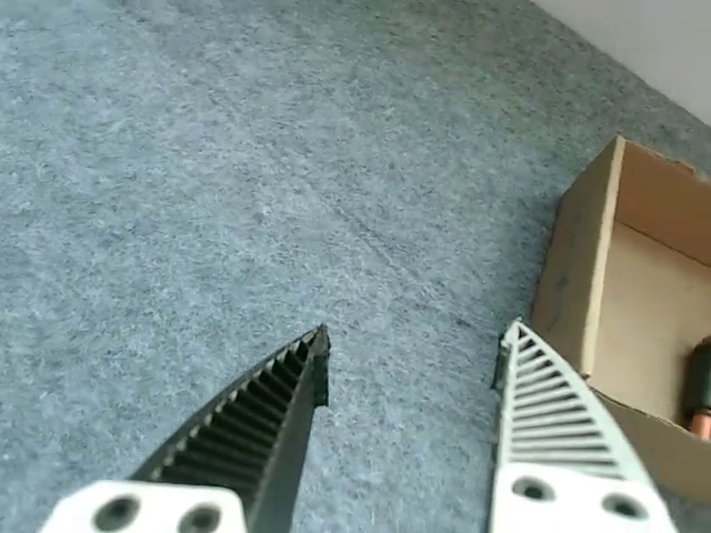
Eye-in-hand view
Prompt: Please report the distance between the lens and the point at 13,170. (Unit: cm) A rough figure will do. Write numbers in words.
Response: Twenty-three centimetres

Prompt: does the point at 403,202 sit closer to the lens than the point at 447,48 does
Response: Yes

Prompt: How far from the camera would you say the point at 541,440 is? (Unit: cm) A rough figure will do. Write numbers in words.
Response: Ten centimetres

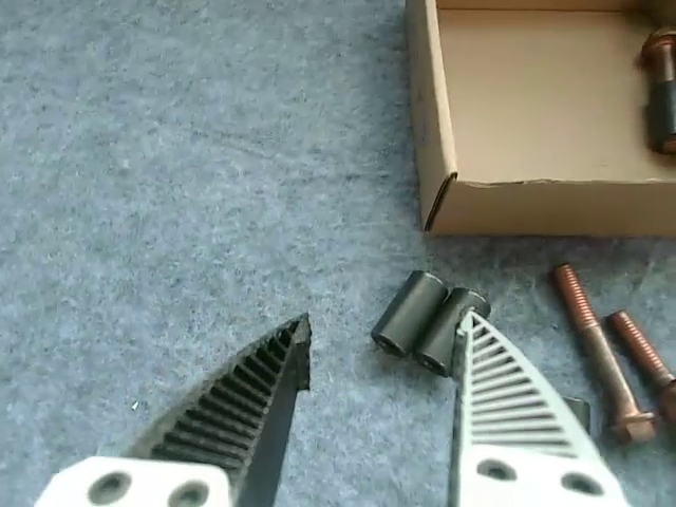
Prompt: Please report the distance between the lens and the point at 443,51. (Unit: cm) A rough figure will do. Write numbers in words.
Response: Twenty-seven centimetres

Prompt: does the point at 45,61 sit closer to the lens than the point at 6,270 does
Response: No

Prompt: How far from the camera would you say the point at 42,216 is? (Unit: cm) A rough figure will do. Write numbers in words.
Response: Twenty-three centimetres

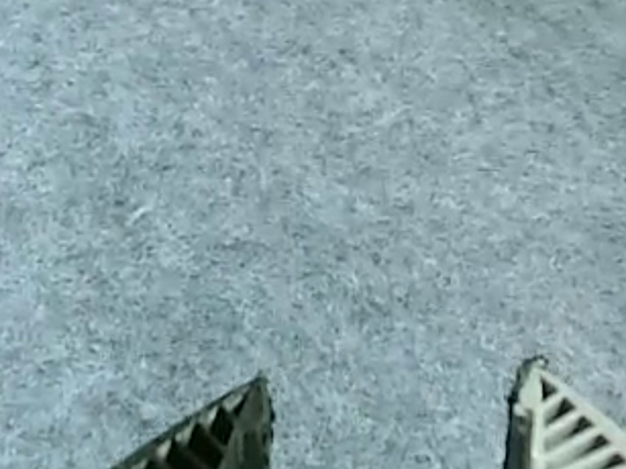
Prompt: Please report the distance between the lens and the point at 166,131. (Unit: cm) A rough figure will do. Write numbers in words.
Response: Twenty-six centimetres

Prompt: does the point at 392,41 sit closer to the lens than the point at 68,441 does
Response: No

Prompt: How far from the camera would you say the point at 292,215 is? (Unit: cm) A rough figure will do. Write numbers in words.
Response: Twenty-four centimetres

